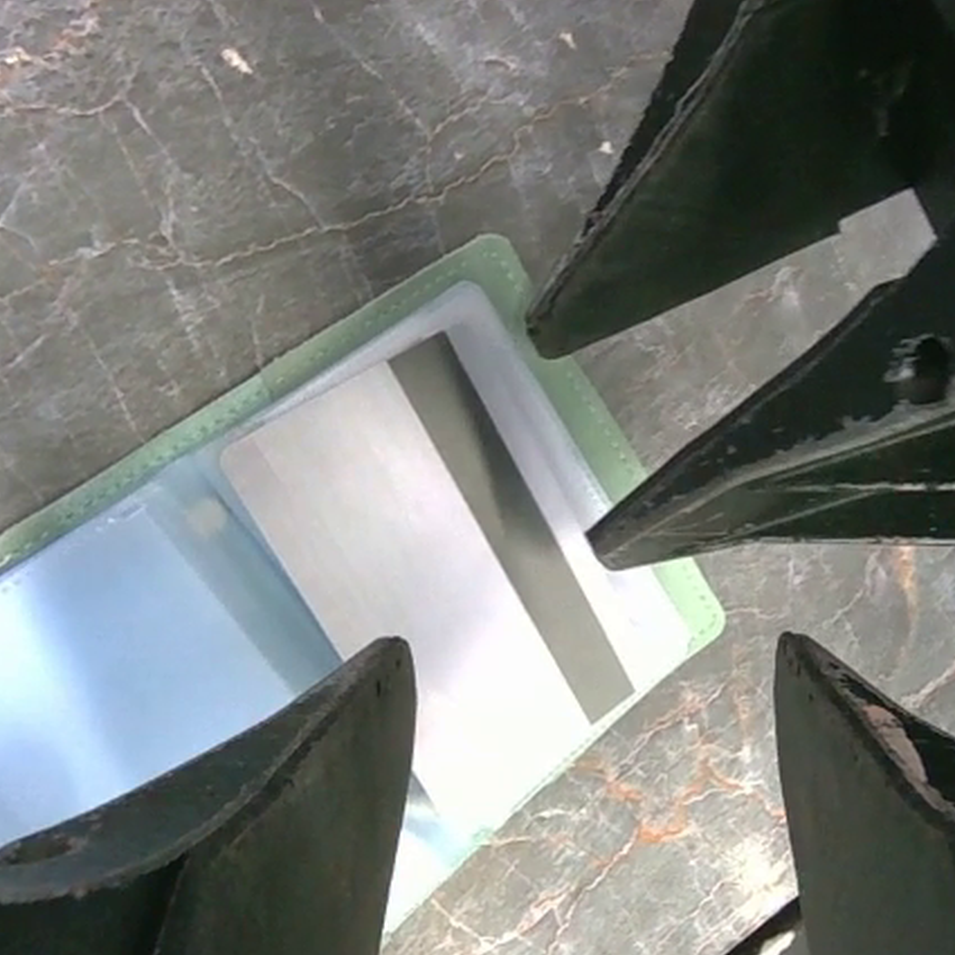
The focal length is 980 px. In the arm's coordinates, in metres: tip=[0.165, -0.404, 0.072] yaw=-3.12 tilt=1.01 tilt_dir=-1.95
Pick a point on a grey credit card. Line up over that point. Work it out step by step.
Grey credit card: at (412, 529)
Going straight down, the gripper lands at: (462, 639)
Gap right in the picture: about -0.011 m
Gap up in the picture: about 0.021 m
Picture right, in the arm's axes = (cos(yaw), sin(yaw)) = (cos(-3.12), sin(-3.12)) = (-1.000, -0.022)
Picture up, in the arm's axes = (-sin(yaw), cos(yaw)) = (0.022, -1.000)
Move = gap right * picture right + gap up * picture up = -0.011 * (-1.000, -0.022) + 0.021 * (0.022, -1.000) = (0.011, -0.021) m
Target = tip + move = (0.165, -0.404) + (0.011, -0.021) = (0.176, -0.425) m
Distance to move = sqrt(0.011^2 + (-0.021)^2) = 0.024 m
Lined up before moving (within 0.02 m)? 0.024 >= 0.02, so no
